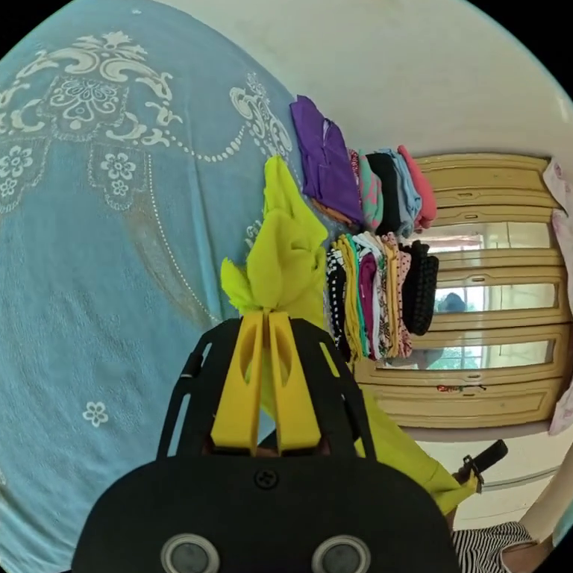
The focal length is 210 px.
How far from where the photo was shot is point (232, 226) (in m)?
0.32

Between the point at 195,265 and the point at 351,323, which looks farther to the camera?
the point at 351,323

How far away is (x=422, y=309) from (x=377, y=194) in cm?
55.7

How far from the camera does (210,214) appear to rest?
28.6 centimetres

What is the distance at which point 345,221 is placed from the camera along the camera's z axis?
0.78 m

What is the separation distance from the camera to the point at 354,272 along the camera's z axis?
627mm

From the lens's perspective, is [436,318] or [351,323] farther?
[436,318]

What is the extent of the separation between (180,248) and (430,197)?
114.4 cm

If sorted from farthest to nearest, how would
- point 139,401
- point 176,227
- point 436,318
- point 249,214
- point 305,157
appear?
point 436,318 → point 305,157 → point 249,214 → point 176,227 → point 139,401

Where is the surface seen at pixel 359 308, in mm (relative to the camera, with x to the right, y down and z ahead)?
(225, 62, 625)

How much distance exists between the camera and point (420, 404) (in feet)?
4.27

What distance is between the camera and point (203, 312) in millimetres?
257

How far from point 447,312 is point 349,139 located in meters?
1.28

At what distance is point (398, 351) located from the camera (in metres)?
0.60

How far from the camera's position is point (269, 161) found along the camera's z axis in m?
0.41

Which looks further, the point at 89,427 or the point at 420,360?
the point at 420,360

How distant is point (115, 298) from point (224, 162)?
0.28m

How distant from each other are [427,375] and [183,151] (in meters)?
1.80

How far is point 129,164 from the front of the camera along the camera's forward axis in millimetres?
186

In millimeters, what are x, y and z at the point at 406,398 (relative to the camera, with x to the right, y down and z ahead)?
(982, 836, 1351)

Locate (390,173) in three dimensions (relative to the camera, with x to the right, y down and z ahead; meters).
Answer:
(0.498, -0.549, 0.873)

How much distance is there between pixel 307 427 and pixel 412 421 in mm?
1942

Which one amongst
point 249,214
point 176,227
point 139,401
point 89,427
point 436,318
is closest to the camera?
point 89,427
